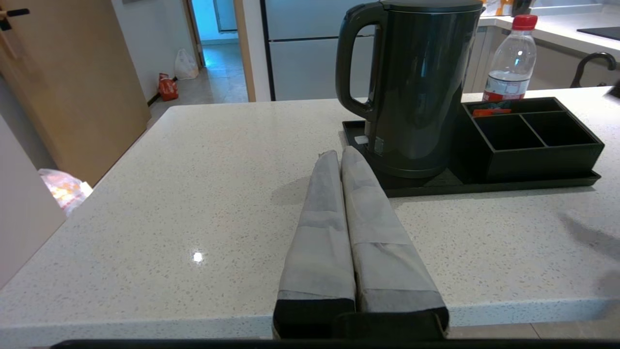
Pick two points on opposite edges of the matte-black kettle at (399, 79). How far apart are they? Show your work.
Actual span ≈ 18.3 cm
Opposite edges: (336, 65), (461, 93)
Apparent span = √((461 − 336)² + (93 − 65)²) = 128 px
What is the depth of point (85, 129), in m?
2.050
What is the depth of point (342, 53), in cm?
43.3
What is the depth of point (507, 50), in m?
0.518
